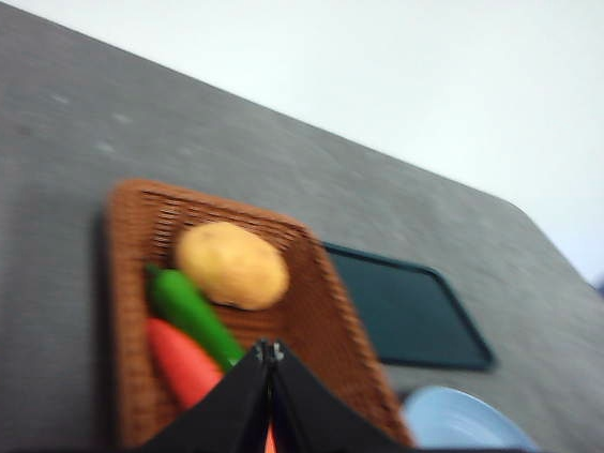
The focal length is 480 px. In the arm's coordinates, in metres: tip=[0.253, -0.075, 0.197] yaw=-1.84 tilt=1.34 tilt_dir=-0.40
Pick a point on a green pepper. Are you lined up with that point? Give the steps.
Green pepper: at (193, 311)
Spot straight below the gripper: below the picture
Offset right in the picture ≈ 0.015 m
Offset up in the picture ≈ 0.165 m
Picture right, in the arm's axes = (cos(yaw), sin(yaw)) = (cos(-1.84), sin(-1.84)) = (-0.266, -0.964)
Picture up, in the arm's axes = (-sin(yaw), cos(yaw)) = (0.964, -0.266)
Move = offset right * picture right + offset up * picture up = 0.015 * (-0.266, -0.964) + 0.165 * (0.964, -0.266) = (0.155, -0.058) m
New position = tip + move = (0.253, -0.075) + (0.155, -0.058) = (0.408, -0.133) m
Distance to move = sqrt(0.155^2 + (-0.058)^2) = 0.165 m
Lined up (within 0.02 m)? 0.165 >= 0.02, so no
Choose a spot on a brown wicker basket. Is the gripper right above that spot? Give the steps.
Brown wicker basket: at (127, 321)
Spot straight below the gripper: below the picture
Offset right in the picture ≈ -0.028 m
Offset up in the picture ≈ 0.112 m
Picture right, in the arm's axes = (cos(yaw), sin(yaw)) = (cos(-1.84), sin(-1.84)) = (-0.266, -0.964)
Picture up, in the arm's axes = (-sin(yaw), cos(yaw)) = (0.964, -0.266)
Move = offset right * picture right + offset up * picture up = -0.028 * (-0.266, -0.964) + 0.112 * (0.964, -0.266) = (0.115, -0.003) m
New position = tip + move = (0.253, -0.075) + (0.115, -0.003) = (0.368, -0.078) m
Distance to move = sqrt(0.115^2 + (-0.003)^2) = 0.115 m
Lined up (within 0.02 m)? 0.115 >= 0.02, so no
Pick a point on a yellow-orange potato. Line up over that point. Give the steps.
Yellow-orange potato: at (231, 266)
Spot straight below the gripper: below the picture
Offset right in the picture ≈ 0.031 m
Offset up in the picture ≈ 0.201 m
Picture right, in the arm's axes = (cos(yaw), sin(yaw)) = (cos(-1.84), sin(-1.84)) = (-0.266, -0.964)
Picture up, in the arm's axes = (-sin(yaw), cos(yaw)) = (0.964, -0.266)
Move = offset right * picture right + offset up * picture up = 0.031 * (-0.266, -0.964) + 0.201 * (0.964, -0.266) = (0.186, -0.083) m
New position = tip + move = (0.253, -0.075) + (0.186, -0.083) = (0.439, -0.158) m
Distance to move = sqrt(0.186^2 + (-0.083)^2) = 0.204 m
Lined up to begin with (within 0.02 m)? 0.204 >= 0.02, so no
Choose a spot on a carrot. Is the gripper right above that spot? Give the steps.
Carrot: at (182, 363)
Spot straight below the gripper: below the picture
Offset right in the picture ≈ 0.016 m
Offset up in the picture ≈ 0.123 m
Picture right, in the arm's axes = (cos(yaw), sin(yaw)) = (cos(-1.84), sin(-1.84)) = (-0.266, -0.964)
Picture up, in the arm's axes = (-sin(yaw), cos(yaw)) = (0.964, -0.266)
Move = offset right * picture right + offset up * picture up = 0.016 * (-0.266, -0.964) + 0.123 * (0.964, -0.266) = (0.114, -0.048) m
New position = tip + move = (0.253, -0.075) + (0.114, -0.048) = (0.367, -0.123) m
Distance to move = sqrt(0.114^2 + (-0.048)^2) = 0.124 m
Lined up (within 0.02 m)? 0.124 >= 0.02, so no
